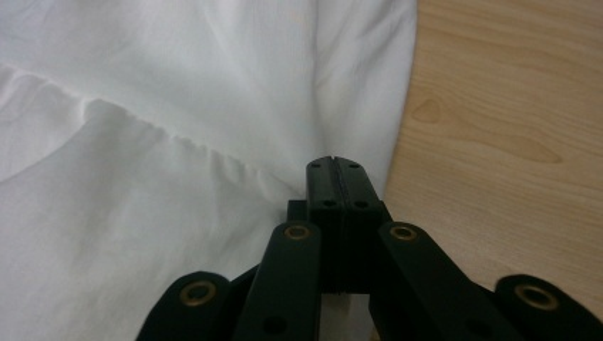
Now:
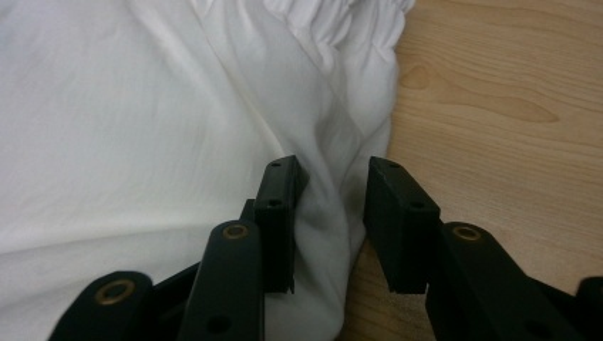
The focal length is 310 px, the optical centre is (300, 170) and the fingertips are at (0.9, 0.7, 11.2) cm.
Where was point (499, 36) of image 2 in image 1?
[506, 74]
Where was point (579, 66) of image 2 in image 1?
[580, 108]
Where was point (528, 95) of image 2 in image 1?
[533, 135]
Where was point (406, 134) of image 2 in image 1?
[418, 168]
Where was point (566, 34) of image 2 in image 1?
[568, 77]
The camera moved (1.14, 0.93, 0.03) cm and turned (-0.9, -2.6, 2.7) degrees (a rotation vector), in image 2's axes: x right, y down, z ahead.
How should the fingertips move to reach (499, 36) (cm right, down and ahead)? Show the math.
Match in image 1: (506, 74)
Lens distortion: small
Without the rotation = (506, 74) rotated by (0.9, 2.6, -2.7) degrees = (523, 55)
Parallax in x = 523 - 499 = 24 px
Pixels from centre = 523 - 300 = 223 px
Depth = (focal length × move right - pixels from centre × move ahead) / parallax = (310 × 1.14 - 223 × 0.03) / 24 = (353.4 - 6.69) / 24 = 346.71 / 24 = 14.4 cm
Right of the camera = (x - centre x) × depth / focal length = (499 - 300) × 14.4 / 310 = 9.2 cm
Down from the camera = (y - centre y) × depth / focal length = (36 - 170) × 14.4 / 310 = -6.2 cm
Offset = (right, down, depth) - fingertips = (9.2, -6.2, 14.4) - (0.9, 0.7, 11.2) = (8.3, -6.9, 3.2) cm
Between the fingers? no
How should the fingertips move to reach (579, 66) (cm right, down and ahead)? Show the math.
Match in image 1: (580, 108)
Lens distortion: small
Without the rotation = (580, 108) rotated by (0.9, 2.6, -2.7) degrees = (604, 86)
Parallax in x = 604 - 579 = 25 px
Pixels from centre = 604 - 300 = 304 px
Depth = (focal length × move right - pixels from centre × move ahead) / parallax = (310 × 1.14 - 304 × 0.03) / 25 = (353.4 - 9.12) / 25 = 344.28 / 25 = 13.8 cm
Right of the camera = (x - centre x) × depth / focal length = (579 - 300) × 13.8 / 310 = 12.4 cm
Down from the camera = (y - centre y) × depth / focal length = (66 - 170) × 13.8 / 310 = -4.6 cm
Offset = (right, down, depth) - fingertips = (12.4, -4.6, 13.8) - (0.9, 0.7, 11.2) = (11.5, -5.3, 2.6) cm
Between the fingers? no
